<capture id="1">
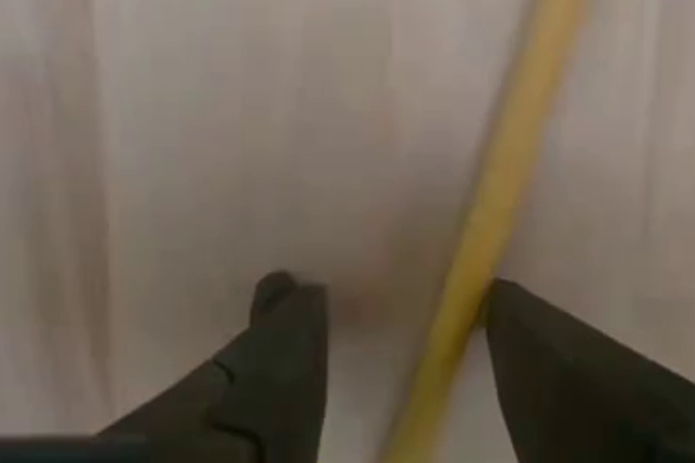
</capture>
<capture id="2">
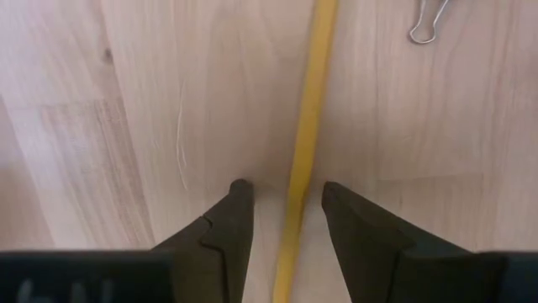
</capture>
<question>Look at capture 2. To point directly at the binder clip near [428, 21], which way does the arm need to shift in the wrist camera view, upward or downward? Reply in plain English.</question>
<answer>Head up to aim at the binder clip near [428, 21].</answer>
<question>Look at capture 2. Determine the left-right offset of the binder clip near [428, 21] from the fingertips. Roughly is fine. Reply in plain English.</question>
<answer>Best guess: 4 centimetres right.</answer>
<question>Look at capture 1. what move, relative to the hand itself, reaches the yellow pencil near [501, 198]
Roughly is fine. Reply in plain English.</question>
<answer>Looks like 1 centimetre right, 2 centimetres up and 0 centimetres forward.</answer>
